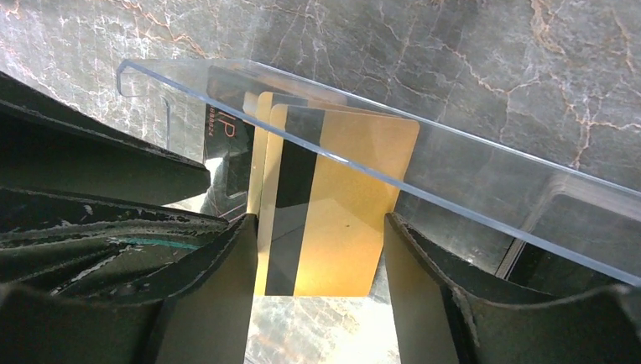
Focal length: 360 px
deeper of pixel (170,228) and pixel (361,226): pixel (361,226)
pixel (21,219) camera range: 7.7 centimetres
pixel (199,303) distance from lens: 7.7 centimetres
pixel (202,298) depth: 7.9 centimetres
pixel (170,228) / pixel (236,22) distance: 10.8 centimetres
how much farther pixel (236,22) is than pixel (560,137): 5.5 centimetres
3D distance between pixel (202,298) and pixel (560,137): 11.6 centimetres
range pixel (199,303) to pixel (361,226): 8.3 centimetres
